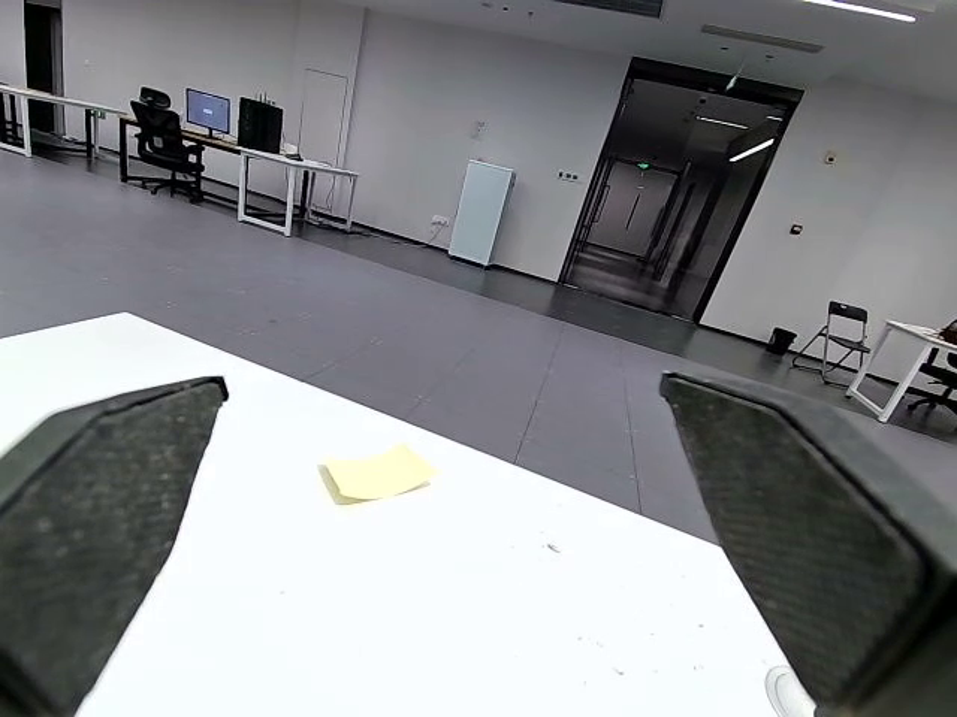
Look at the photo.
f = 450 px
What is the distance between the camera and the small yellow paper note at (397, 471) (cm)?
The depth is 40.4 cm.

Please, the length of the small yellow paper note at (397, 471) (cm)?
I'd put the small yellow paper note at (397, 471) at 8.8 cm.

